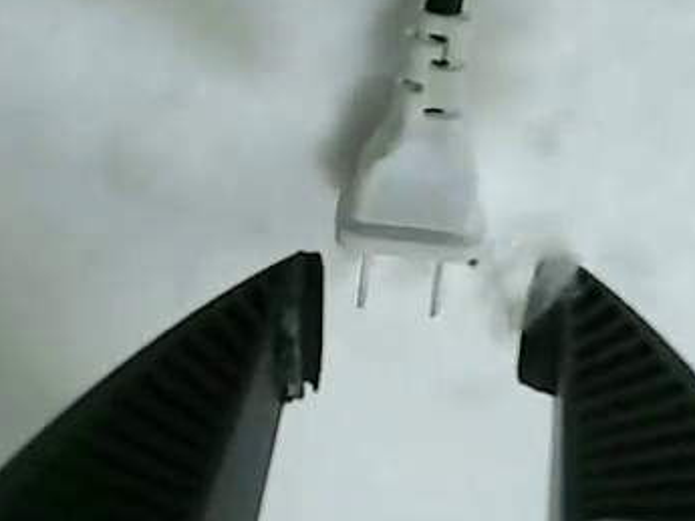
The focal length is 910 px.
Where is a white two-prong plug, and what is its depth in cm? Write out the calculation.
Position in the image: (409, 204)
Endpoints: (357, 164), (474, 164)
Apparent span = 474 - 357 = 117 px
True span ≈ 1.9 cm
Distance from the camera = focal length × true span / apparent span = 910 × 1.9 / 117 = 14.8 cm
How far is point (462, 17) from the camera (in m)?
0.137
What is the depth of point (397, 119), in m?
0.144
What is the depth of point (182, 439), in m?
0.096
